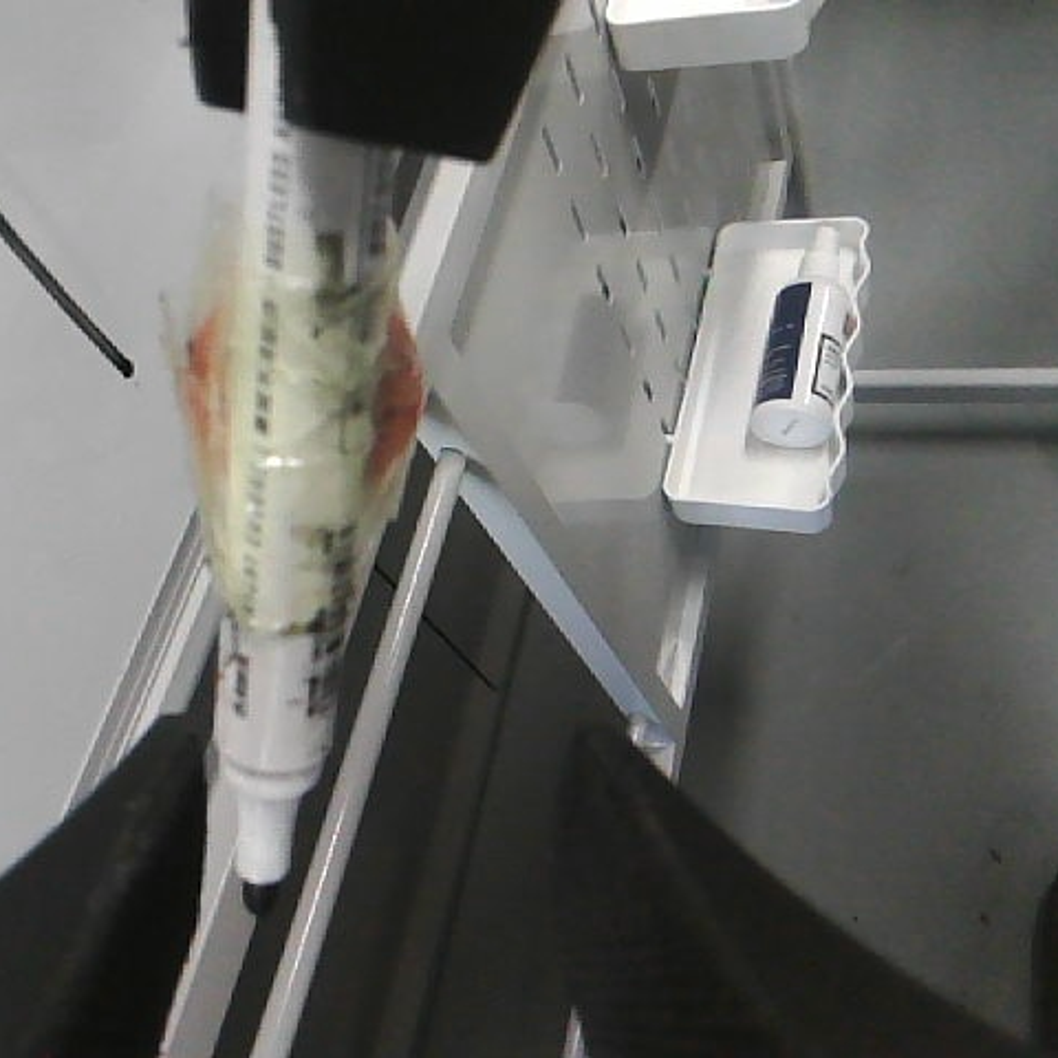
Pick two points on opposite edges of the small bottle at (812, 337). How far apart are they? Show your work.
True size ≈ 3.7 cm
Edges: (771, 329), (842, 344)
Apparent size = √((842 - 771)² + (344 - 329)²) = 73 px
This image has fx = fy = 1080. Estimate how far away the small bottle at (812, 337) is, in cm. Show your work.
Distance = focal length · true size / apparent size = 1080 · 3.7 / 73 = 54.7 cm
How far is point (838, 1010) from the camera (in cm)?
6.7
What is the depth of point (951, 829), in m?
0.869
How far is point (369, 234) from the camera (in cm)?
10.7
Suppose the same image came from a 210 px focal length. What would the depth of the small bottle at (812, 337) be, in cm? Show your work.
Distance = focal length · true size / apparent size = 210 · 3.7 / 73 = 10.6 cm
